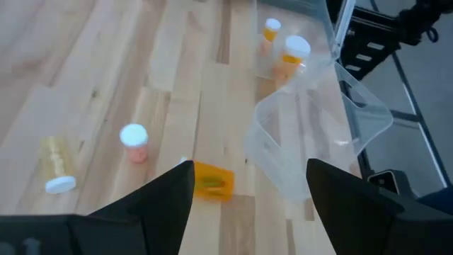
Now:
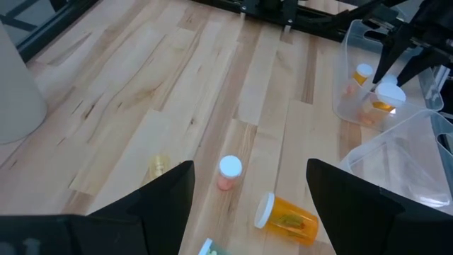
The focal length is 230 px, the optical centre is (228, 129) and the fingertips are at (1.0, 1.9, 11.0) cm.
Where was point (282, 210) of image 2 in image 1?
[202, 173]
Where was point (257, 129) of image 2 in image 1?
[171, 95]
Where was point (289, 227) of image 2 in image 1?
[209, 188]
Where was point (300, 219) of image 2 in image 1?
[219, 178]
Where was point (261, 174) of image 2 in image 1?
[178, 140]
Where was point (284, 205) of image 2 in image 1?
[204, 168]
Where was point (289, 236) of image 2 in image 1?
[211, 196]
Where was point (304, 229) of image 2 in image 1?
[224, 186]
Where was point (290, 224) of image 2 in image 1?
[210, 185]
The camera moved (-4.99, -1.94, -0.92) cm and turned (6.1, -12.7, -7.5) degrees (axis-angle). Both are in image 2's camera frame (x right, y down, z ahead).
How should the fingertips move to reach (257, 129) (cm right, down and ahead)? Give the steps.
Match in image 1: (171, 95)
Lens distortion: small
With the camera's turn undone = (171, 95) rotated by (-6.1, 12.7, 7.5) degrees = (226, 117)
Disparity in x = 226 - 257 = -31 px
Pixels from centre = 226 - 228 = -2 px
Depth = (focal length * move right - pixels from centre * move ahead) / disparity = (230 * (-4.99) - (-2) * (-0.92)) / (-31) = (-1147.7 - 1.84) / (-31) = -1149.54 / (-31) = 37.1 cm
Right of the camera = (x - centre x) * depth / focal length = (257 - 228) * 37.1 / 230 = 4.7 cm
Down from the camera = (y - centre y) * depth / focal length = (129 - 129) * 37.1 / 230 = 0.0 cm
From the fingertips = (right, down, depth) - fingertips = (4.7, 0.0, 37.1) - (1.0, 1.9, 11.0) = (3.7, -1.9, 26.1) cm
Would closing now pinch that exact spot? no
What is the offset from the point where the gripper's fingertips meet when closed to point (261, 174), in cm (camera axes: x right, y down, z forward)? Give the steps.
Match in image 1: (178, 140)
Lens distortion: small
With the camera's turn undone = (178, 140) rotated by (-6.1, 12.7, 7.5) degrees = (227, 161)
Disparity in x = 227 - 261 = -34 px
Pixels from centre = 227 - 228 = -1 px
Depth = (focal length * move right - pixels from centre * move ahead) / disparity = (230 * (-4.99) - (-1) * (-0.92)) / (-34) = (-1147.7 - 0.92) / (-34) = -1148.62 / (-34) = 33.8 cm
Right of the camera = (x - centre x) * depth / focal length = (261 - 228) * 33.8 / 230 = 4.8 cm
Down from the camera = (y - centre y) * depth / focal length = (174 - 129) * 33.8 / 230 = 6.6 cm
From the fingertips = (right, down, depth) - fingertips = (4.8, 6.6, 33.8) - (1.0, 1.9, 11.0) = (3.8, 4.7, 22.8) cm
Would closing now pinch that exact spot? no
